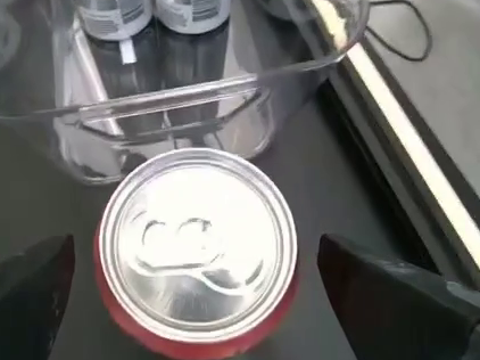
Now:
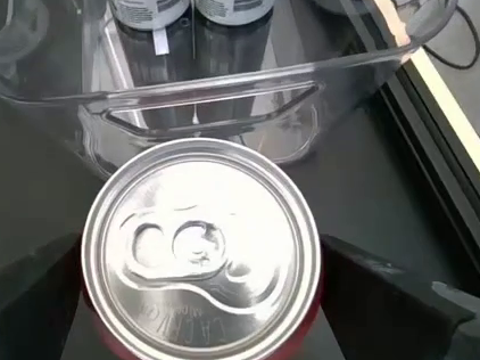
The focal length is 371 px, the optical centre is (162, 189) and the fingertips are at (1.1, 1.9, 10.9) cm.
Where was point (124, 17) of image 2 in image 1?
[91, 29]
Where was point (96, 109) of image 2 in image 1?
[70, 120]
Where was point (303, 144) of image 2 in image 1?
[262, 140]
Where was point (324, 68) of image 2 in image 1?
[276, 75]
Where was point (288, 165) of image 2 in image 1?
[251, 159]
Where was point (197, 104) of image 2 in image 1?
[166, 110]
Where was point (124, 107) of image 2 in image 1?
[97, 117]
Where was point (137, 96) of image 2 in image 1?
[109, 107]
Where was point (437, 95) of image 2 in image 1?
[374, 91]
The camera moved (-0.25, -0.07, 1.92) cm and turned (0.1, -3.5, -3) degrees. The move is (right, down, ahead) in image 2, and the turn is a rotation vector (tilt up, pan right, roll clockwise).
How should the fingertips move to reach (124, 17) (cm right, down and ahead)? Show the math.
Same point in image 1: (91, 29)
Lens distortion: small
Without the rotation = (91, 29) rotated by (-0.1, 3.5, 3) degrees = (123, 28)
Parallax in y = 28 - 17 = 11 px
Pixels from centre = 28 - 189 = -161 px
Depth = (focal length · move down - pixels from centre · move ahead) / parallax = (371 · (-0.07) - (-161) · 1.92) / 11 = (-25.97 - (-309.12)) / 11 = 283.15 / 11 = 25.7 cm
Right of the camera = (x - centre x) · depth / focal length = (124 - 162) · 25.7 / 371 = -2.6 cm
Down from the camera = (y - centre y) · depth / focal length = (17 - 189) · 25.7 / 371 = -11.9 cm
From the fingertips = (right, down, depth) - fingertips = (-2.6, -11.9, 25.7) - (1.1, 1.9, 10.9) = (-3.7, -13.8, 14.8) cm
If I closed now, would that point be between the fingertips? no
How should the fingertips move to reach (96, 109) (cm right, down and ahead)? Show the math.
Same point in image 1: (70, 120)
Lens distortion: small
Without the rotation = (70, 120) rotated by (-0.1, 3.5, 3) degrees = (97, 117)
Parallax in y = 117 - 109 = 8 px, too small to triangulate
Depth ≈ 13.3 cm
Right of the camera = (x - centre x) · depth / focal length = (96 - 162) · 13.3 / 371 = -2.4 cm
Down from the camera = (y - centre y) · depth / focal length = (109 - 189) · 13.3 / 371 = -2.9 cm
From the fingertips = (right, down, depth) - fingertips = (-2.4, -2.9, 13.3) - (1.1, 1.9, 10.9) = (-3.5, -4.8, 2.4) cm
If I closed now, would that point be between the fingertips? no
